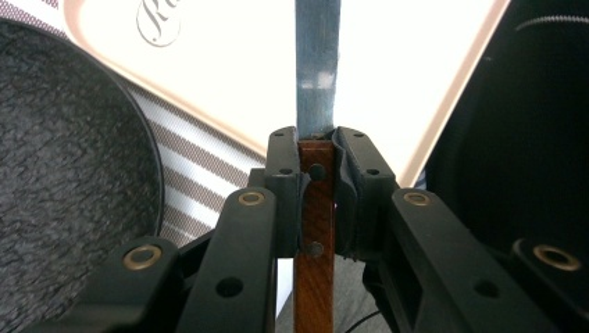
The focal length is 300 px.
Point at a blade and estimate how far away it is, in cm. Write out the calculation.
Location: (313, 88)
Opposite edges: (297, 69), (336, 69)
Size in pixels = 336 - 297 = 39 px
True size ≈ 1.3 cm
Distance from the camera = focal length · true size / size in pixels = 300 · 1.3 / 39 = 10.0 cm
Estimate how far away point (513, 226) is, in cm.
25.7
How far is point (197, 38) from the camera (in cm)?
20.9
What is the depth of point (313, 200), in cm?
9.8
